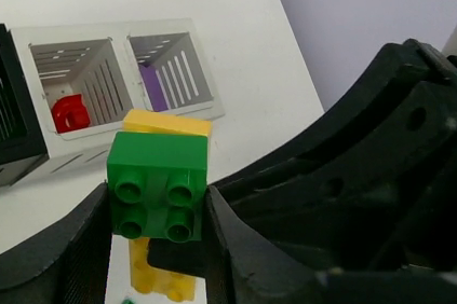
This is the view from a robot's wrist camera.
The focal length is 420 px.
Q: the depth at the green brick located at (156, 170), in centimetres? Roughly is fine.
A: 13 cm
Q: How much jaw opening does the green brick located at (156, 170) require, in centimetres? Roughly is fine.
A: 3 cm
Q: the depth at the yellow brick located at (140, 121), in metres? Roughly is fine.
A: 0.15 m
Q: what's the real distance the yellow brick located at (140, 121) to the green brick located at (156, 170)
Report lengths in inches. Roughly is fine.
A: 1 in
